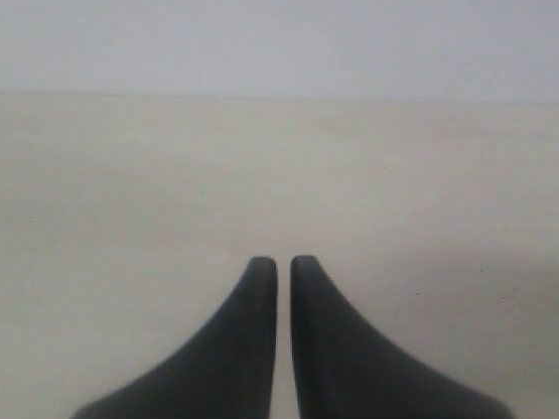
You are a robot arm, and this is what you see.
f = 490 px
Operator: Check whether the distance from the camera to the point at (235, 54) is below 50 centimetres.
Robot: No.
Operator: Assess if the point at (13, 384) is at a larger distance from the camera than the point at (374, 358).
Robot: Yes.
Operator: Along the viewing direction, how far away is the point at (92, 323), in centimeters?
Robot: 35.5 centimetres.
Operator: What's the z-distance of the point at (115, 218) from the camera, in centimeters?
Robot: 45.5 centimetres.
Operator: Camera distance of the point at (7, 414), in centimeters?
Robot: 30.0 centimetres.
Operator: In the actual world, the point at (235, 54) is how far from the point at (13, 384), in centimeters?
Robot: 46.7 centimetres.
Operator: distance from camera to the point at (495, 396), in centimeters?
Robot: 31.7 centimetres.
